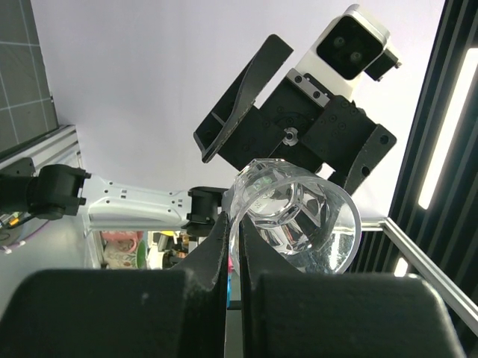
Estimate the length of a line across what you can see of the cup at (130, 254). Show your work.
Physical size ≈ 13.9 cm
Edge pixels: (103, 254), (146, 254)
Size in pixels = 146 - 103 = 43 px
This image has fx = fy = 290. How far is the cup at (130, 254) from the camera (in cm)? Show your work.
Depth = focal length · physical size / size in pixels = 290 · 13.9 / 43 = 93.7 cm
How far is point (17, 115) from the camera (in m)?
0.552
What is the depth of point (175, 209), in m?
0.526
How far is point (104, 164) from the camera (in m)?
0.808
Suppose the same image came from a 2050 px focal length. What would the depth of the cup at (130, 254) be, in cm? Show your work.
Depth = focal length · physical size / size in pixels = 2050 · 13.9 / 43 = 662.7 cm
